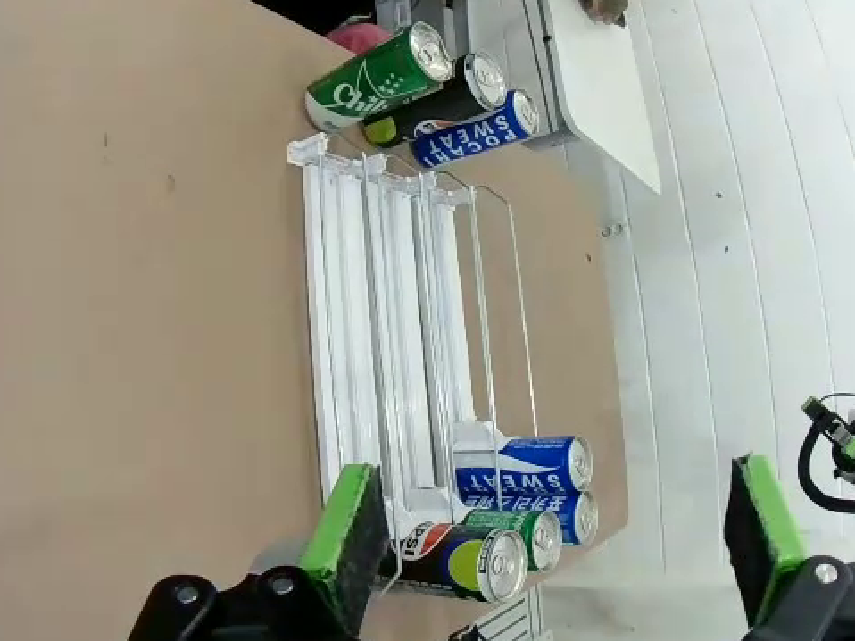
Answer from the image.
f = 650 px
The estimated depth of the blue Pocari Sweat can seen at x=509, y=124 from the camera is 63.1 cm.
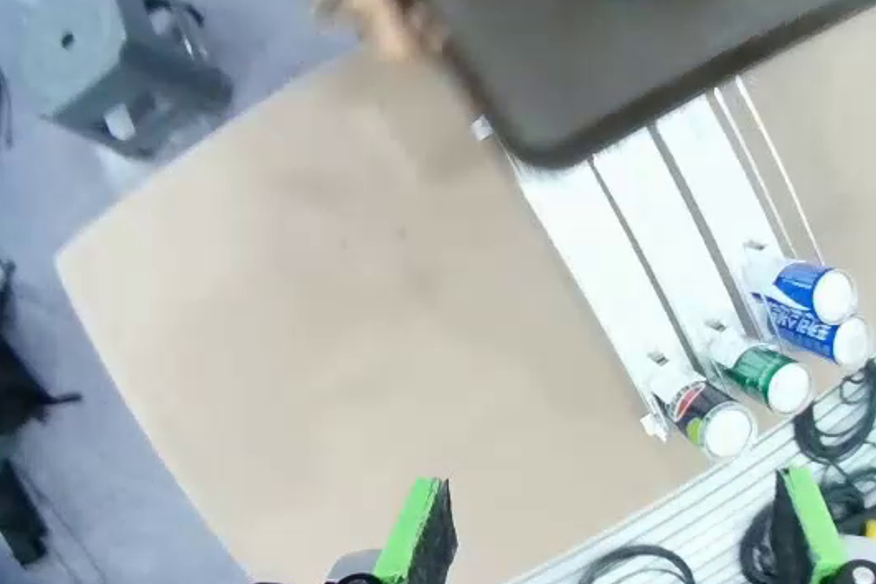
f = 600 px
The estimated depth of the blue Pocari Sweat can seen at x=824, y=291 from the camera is 49.6 cm.
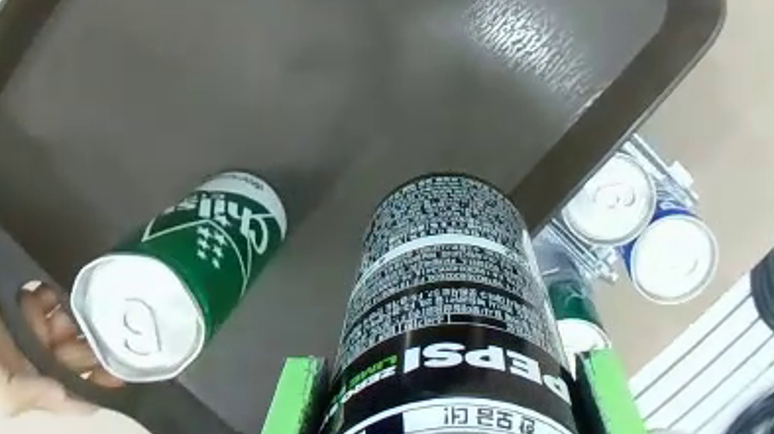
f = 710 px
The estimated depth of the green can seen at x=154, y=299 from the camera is 24.7 cm.
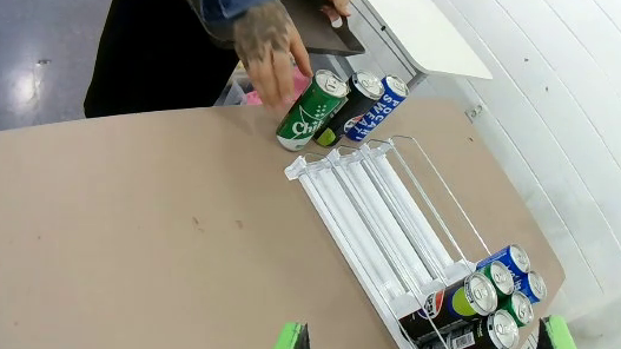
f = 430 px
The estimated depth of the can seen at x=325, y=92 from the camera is 56.0 cm.
